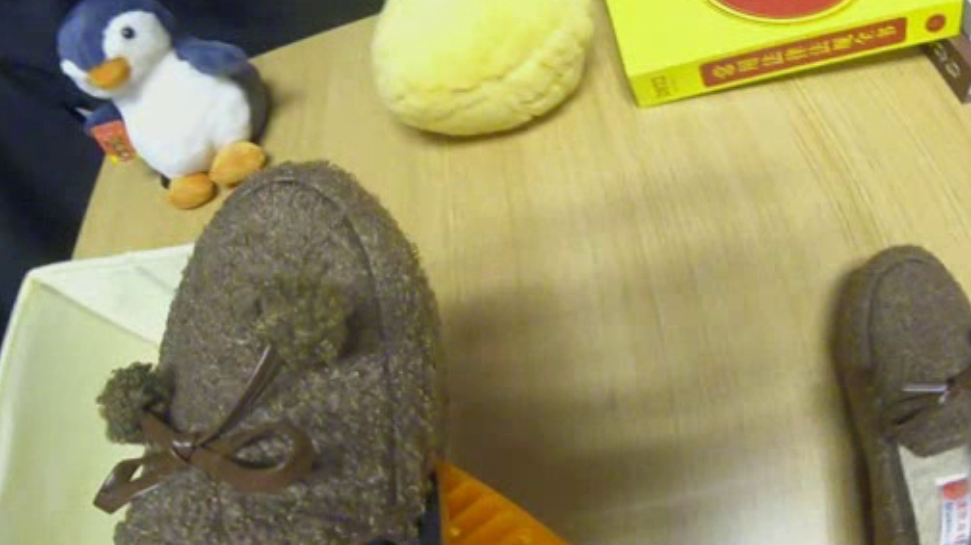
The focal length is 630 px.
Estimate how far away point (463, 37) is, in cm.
39.3
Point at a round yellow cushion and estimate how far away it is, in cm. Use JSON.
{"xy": [482, 37], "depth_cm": 39.1}
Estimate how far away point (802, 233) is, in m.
0.34
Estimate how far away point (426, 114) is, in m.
0.43
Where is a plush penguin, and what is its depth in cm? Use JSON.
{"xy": [162, 95], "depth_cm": 48.6}
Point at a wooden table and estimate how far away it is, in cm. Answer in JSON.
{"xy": [679, 264], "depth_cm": 36.3}
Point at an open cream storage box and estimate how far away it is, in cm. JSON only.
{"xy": [52, 438], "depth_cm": 30.9}
